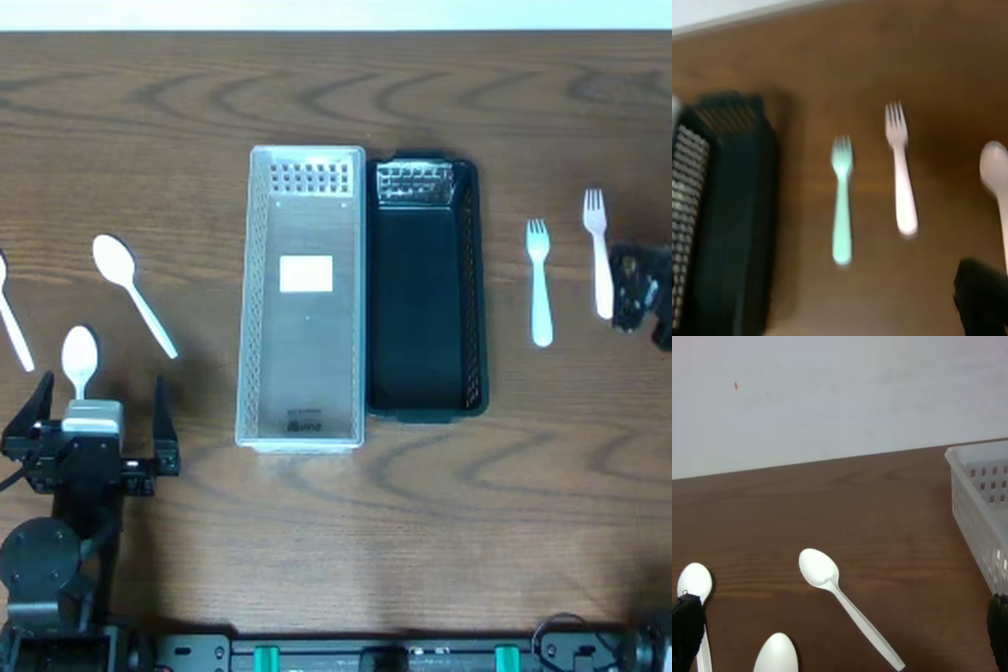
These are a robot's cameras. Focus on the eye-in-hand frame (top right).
Sideways move to line up with the black basket at pixel column 725, row 205, please. In mm, please. Use a full sentence.
The left/right gap between the gripper fingers and the black basket at pixel column 725, row 205 measures 118mm to the left.
After going 100mm forward, am I still short of the spoon at pixel column 1005, row 209? Write 1 for yes and 0 for no.
1
Depth reading at the mint fork at pixel column 840, row 201? In mm, please. Use a full sentence.
Looking through the camera, the mint fork at pixel column 840, row 201 is about 373mm away.
Lateral offset, tool tip to the mint fork at pixel column 840, row 201? In mm, please. Use a full sentence.
Compared with the fingertips, the mint fork at pixel column 840, row 201 sits off to the side by 34mm to the right.
how far ahead along the gripper direction is the black basket at pixel column 725, row 205
In mm, please. Use a full sentence.
In the pointing direction, the distance still to close between the jaws and the black basket at pixel column 725, row 205 is 279mm.
